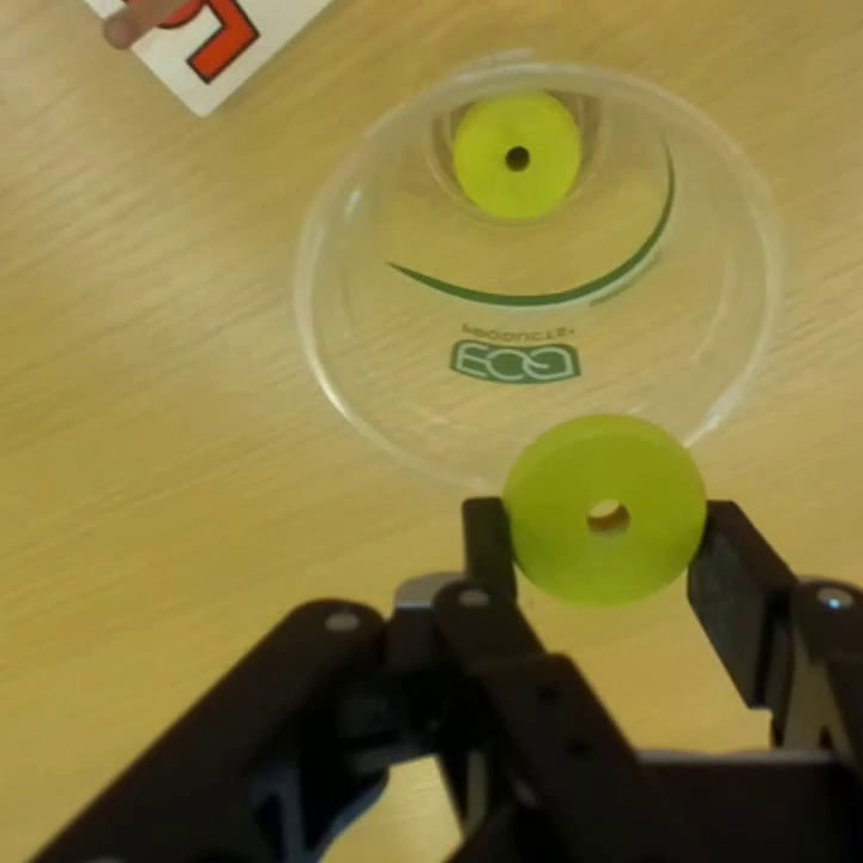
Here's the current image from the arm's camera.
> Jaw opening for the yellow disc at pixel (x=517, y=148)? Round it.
I'd say 0.04 meters.
